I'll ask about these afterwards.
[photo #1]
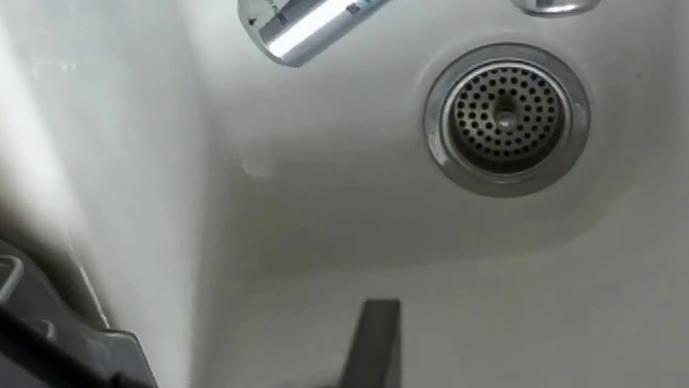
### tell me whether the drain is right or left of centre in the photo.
Right

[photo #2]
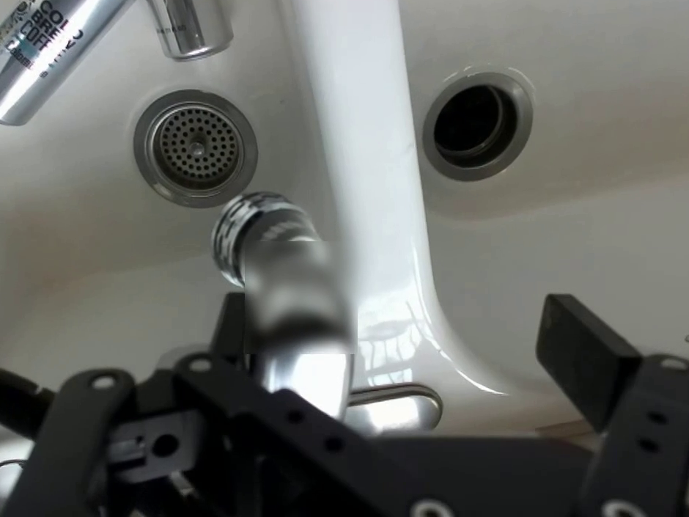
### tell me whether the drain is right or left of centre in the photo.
Left

